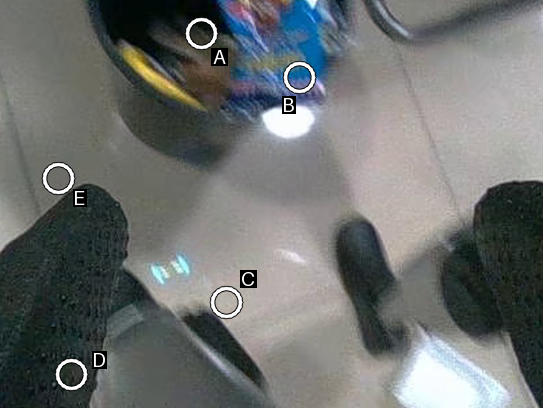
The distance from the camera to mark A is 66.0 centimetres.
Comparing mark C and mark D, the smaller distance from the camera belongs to mark D.
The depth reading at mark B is 47.3 centimetres.
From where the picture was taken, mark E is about 65.0 centimetres away.
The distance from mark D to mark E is 62.2 centimetres.
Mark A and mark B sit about 23.9 centimetres from each other.
